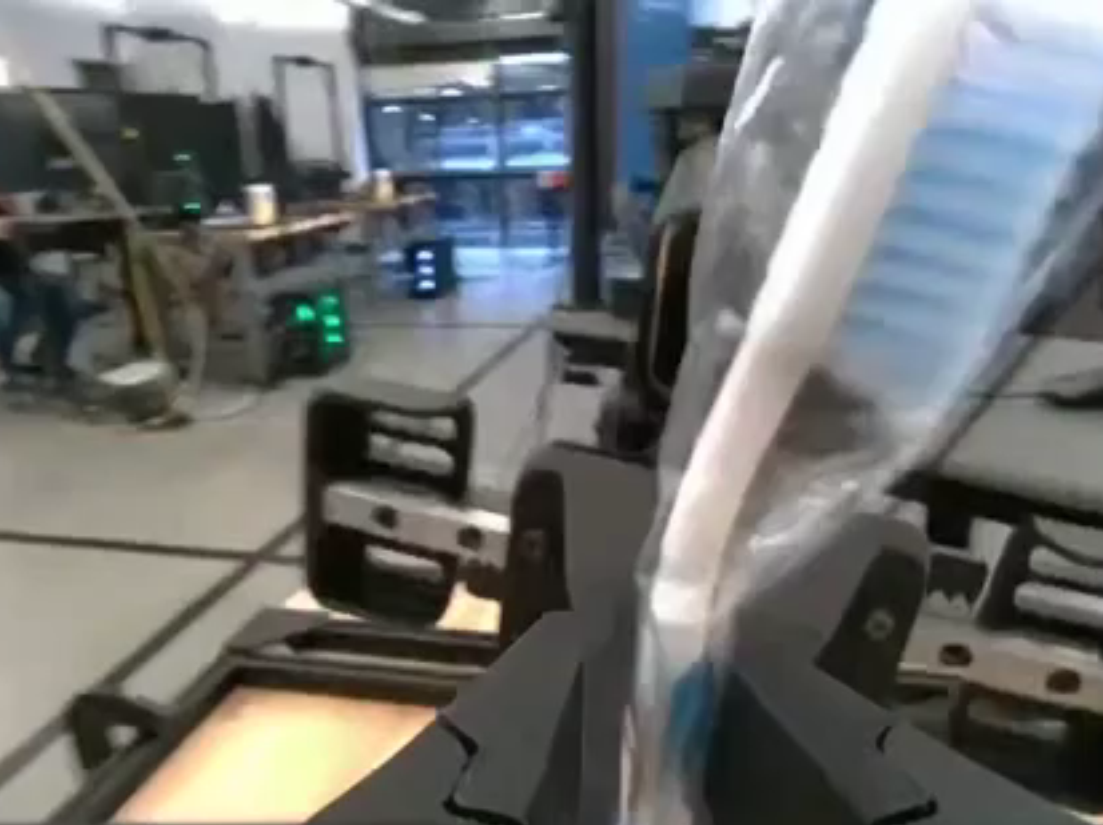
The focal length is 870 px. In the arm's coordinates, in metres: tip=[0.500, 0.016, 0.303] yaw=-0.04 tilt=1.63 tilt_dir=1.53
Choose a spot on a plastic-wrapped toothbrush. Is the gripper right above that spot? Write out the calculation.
Plastic-wrapped toothbrush: at (989, 89)
Going straight down, the gripper lands at: (630, 788)
Gap right in the picture ≈ 0.023 m
Gap up in the picture ≈ -0.033 m (as if seen from straight overhead; perspective puts the point's pixel above the landing spot)
Picture right, in the arm's axes = (cos(yaw), sin(yaw)) = (cos(-0.04), sin(-0.04)) = (0.999, -0.040)
Picture up, in the arm's axes = (-sin(yaw), cos(yaw)) = (0.040, 0.999)
Move = gap right × picture right + gap up × picture up = 0.023 × (0.999, -0.040) + (-0.033) × (0.040, 0.999) = (0.022, -0.034) m
Goal = tip + move = (0.500, 0.016) + (0.022, -0.034) = (0.522, -0.018) m
Length of the move = √(0.022² + (-0.034)²) = 0.040 m
Lined up (within 0.02 m)? 0.040 ≥ 0.02, so no
